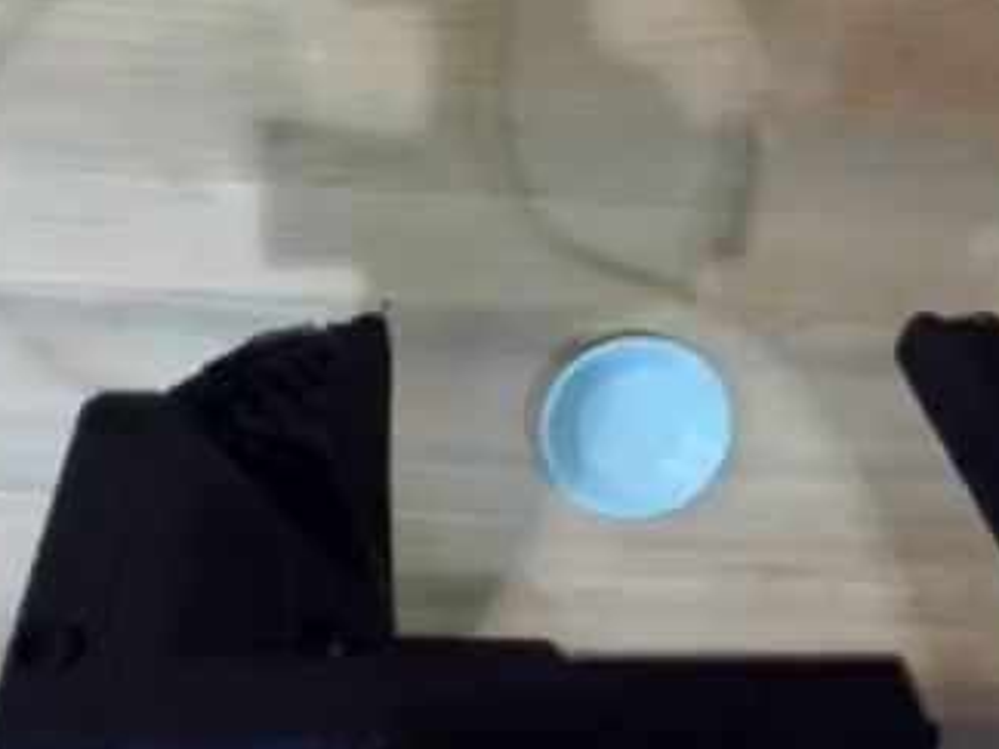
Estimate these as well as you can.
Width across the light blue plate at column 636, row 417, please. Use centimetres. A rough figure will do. 8
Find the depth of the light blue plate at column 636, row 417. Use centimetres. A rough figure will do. 47
